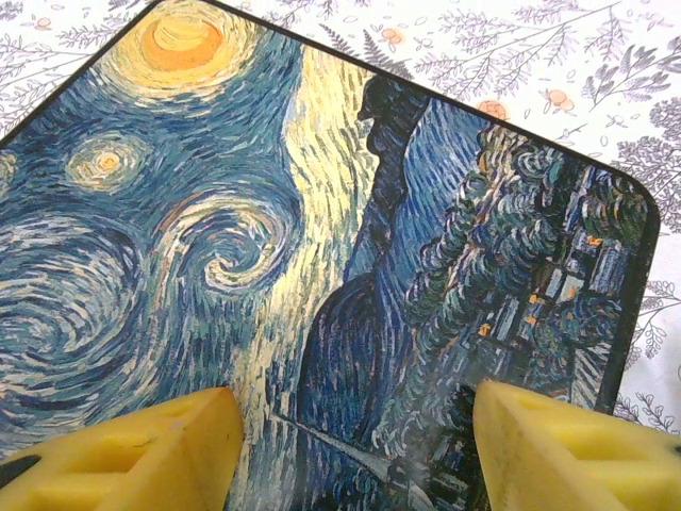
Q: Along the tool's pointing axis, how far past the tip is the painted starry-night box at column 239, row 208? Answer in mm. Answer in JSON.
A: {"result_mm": 37}
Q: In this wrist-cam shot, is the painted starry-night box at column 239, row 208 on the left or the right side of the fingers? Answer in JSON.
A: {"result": "left"}
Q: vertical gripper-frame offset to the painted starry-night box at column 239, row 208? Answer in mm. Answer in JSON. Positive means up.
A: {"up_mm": 34}
